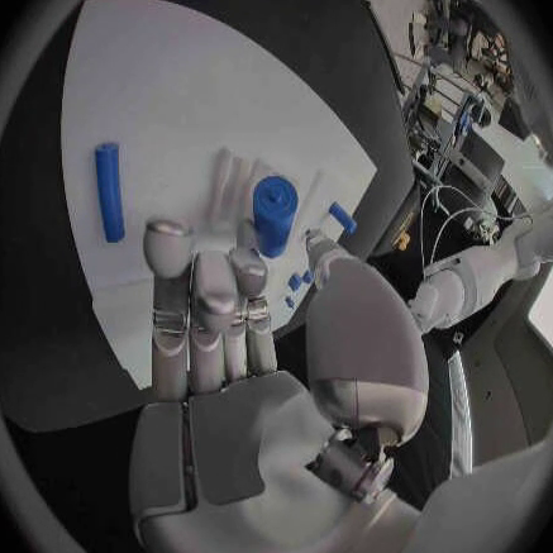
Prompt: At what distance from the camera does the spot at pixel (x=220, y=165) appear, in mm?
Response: around 115 mm

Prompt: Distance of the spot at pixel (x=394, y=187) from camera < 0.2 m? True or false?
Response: false

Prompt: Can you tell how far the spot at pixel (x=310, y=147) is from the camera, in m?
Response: around 0.152 m

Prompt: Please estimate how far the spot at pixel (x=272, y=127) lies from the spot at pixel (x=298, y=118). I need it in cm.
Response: around 2.6 cm

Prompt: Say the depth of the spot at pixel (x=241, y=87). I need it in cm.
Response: around 8.7 cm

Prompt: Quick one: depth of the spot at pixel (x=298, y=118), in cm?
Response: around 12.4 cm

